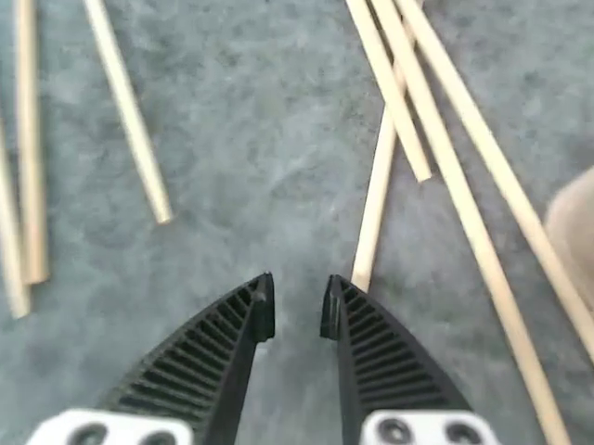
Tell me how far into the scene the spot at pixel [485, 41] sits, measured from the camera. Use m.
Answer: 0.146 meters
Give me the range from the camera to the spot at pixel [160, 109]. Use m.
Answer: 0.152 meters
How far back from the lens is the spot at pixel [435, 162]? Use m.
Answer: 0.140 meters
